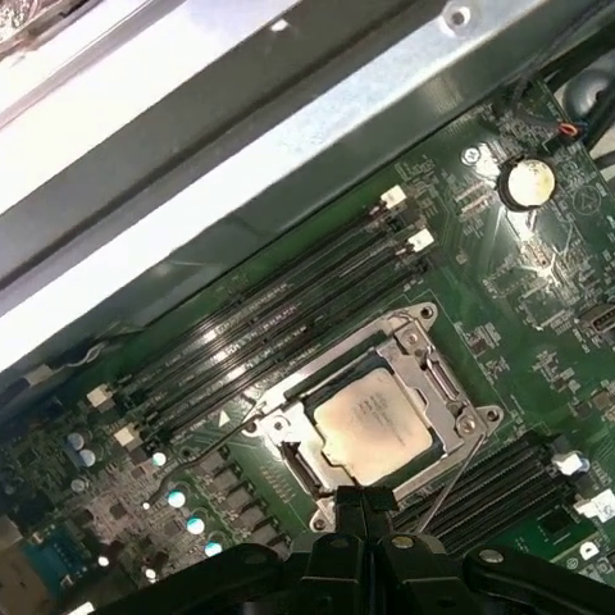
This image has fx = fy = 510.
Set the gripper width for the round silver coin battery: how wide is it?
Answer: roughly 2.4 centimeters
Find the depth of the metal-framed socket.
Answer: Somewhere near 22.6 centimeters.
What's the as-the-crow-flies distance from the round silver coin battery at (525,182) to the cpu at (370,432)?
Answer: About 12.8 centimeters apart.
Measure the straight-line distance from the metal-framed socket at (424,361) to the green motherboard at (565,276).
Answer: Around 7.4 centimeters.
